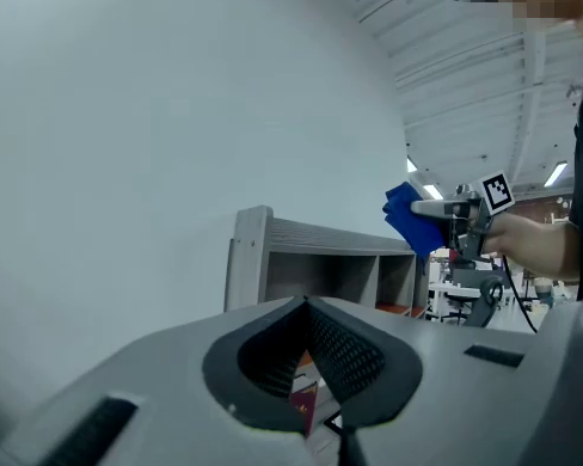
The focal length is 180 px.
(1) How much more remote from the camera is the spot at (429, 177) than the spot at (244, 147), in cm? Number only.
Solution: 283.7
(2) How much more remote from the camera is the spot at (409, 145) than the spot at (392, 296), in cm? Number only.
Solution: 167.5
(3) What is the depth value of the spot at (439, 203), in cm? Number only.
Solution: 26.3
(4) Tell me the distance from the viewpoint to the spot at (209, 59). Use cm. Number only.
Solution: 29.1
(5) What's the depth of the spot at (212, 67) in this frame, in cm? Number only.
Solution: 29.9
